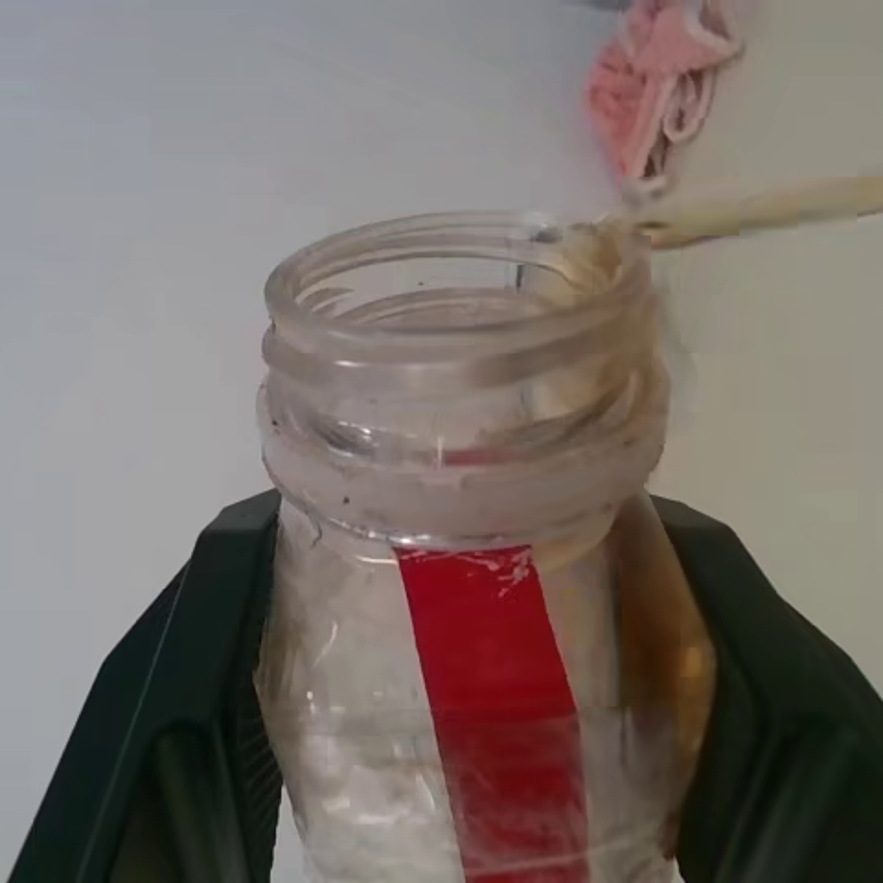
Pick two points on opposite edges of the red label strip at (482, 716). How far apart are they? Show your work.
Physical size ≈ 1.2 cm
Endpoints: (434, 727), (573, 698)
Size in the image = √((573 − 434)² + (727 − 698)²) = 142 px
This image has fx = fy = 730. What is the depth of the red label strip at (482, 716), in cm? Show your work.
Depth = focal length × physical size / size in the image = 730 × 1.2 / 142 = 6.2 cm
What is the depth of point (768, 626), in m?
0.067
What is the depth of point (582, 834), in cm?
6.7
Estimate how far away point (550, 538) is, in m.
0.068
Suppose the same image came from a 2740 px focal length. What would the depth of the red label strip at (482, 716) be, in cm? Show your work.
Depth = focal length × physical size / size in the image = 2740 × 1.2 / 142 = 23.2 cm
